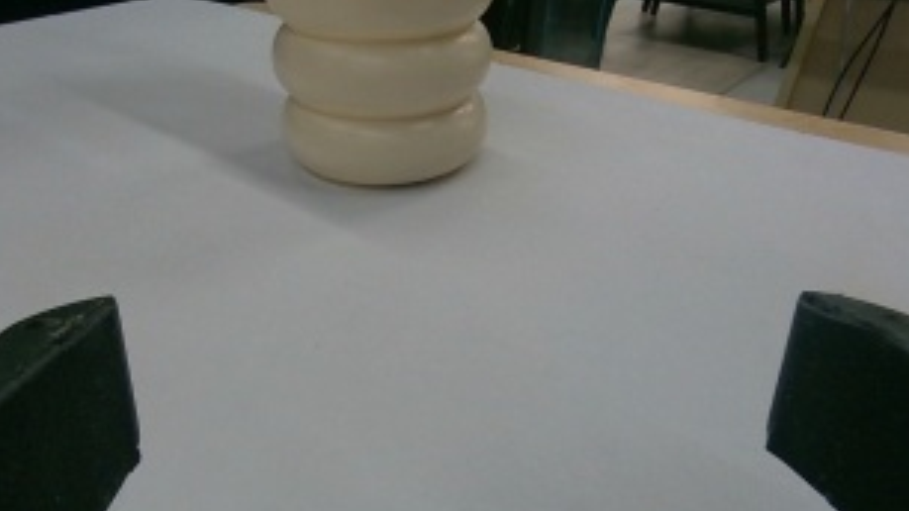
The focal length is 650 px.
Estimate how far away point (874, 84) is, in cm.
123.2
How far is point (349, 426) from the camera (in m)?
0.189
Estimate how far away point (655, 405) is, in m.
0.193
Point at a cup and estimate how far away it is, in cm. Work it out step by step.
Position in the image: (384, 75)
Edge pixels: (280, 80), (479, 80)
Size in the image = 479 - 280 = 199 px
True size ~ 9.3 cm
Distance from the camera = focal length * true size / size in the image = 650 * 9.3 / 199 = 30.4 cm
